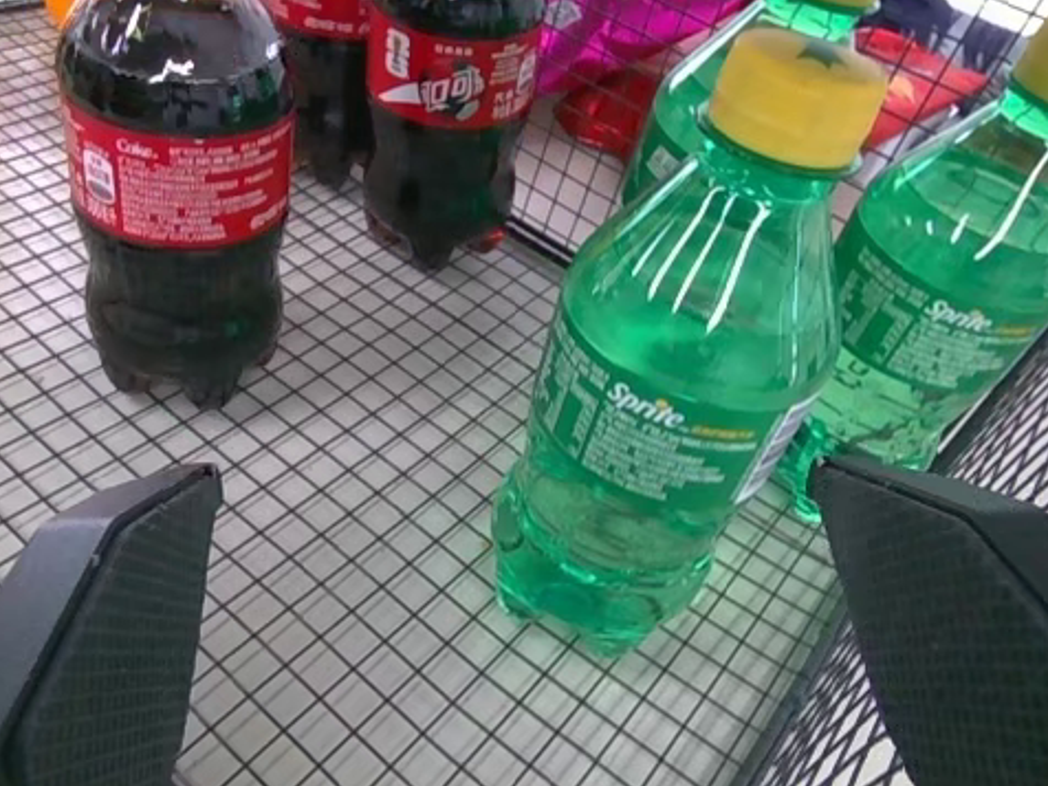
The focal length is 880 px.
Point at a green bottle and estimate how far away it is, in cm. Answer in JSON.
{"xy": [677, 366], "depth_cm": 17.6}
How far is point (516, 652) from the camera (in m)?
0.249
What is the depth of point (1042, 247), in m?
0.221
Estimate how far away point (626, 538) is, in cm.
21.2
